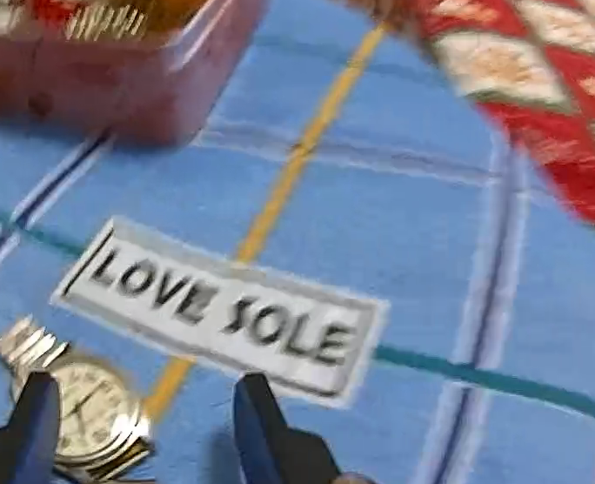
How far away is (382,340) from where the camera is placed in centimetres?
15.2

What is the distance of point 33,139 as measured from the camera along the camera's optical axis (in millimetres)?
202

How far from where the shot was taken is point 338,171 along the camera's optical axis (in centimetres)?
19.9

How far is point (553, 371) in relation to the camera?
14.1 cm

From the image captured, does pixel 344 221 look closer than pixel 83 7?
Yes

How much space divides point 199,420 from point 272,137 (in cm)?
11.9

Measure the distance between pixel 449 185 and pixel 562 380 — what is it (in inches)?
3.16

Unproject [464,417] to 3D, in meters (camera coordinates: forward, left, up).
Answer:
(0.135, -0.047, -0.045)

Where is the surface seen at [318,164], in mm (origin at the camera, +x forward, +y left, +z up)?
(201, -9, 29)

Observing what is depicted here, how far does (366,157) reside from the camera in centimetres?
20.4

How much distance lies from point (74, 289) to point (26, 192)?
0.052 m

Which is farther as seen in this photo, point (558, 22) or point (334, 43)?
point (558, 22)

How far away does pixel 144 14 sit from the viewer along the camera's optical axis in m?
0.234

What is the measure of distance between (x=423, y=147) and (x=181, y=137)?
9.7 centimetres

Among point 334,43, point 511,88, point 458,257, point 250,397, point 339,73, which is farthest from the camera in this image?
point 511,88

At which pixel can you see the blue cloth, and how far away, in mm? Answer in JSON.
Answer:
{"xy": [416, 225], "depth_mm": 178}

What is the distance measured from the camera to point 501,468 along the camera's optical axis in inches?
4.93

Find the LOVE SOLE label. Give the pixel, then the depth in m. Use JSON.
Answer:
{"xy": [216, 325], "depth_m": 0.155}

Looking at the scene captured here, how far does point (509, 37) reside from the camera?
358 mm

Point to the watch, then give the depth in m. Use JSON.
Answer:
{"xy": [97, 416], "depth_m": 0.129}
